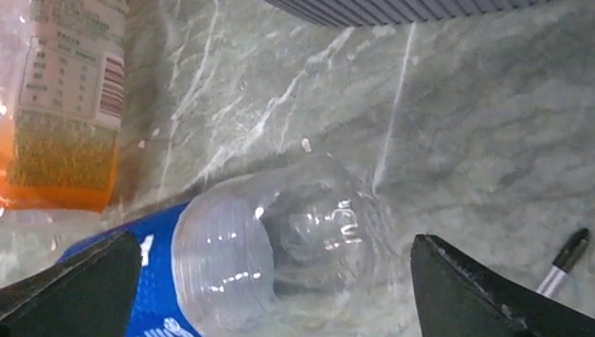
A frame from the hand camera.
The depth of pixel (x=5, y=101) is 22.4 cm.
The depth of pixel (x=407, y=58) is 20.9 cm.
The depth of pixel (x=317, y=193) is 21.7 cm.
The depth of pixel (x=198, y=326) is 17.8 cm.
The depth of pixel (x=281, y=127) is 23.3 cm.
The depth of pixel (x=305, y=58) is 23.1 cm.
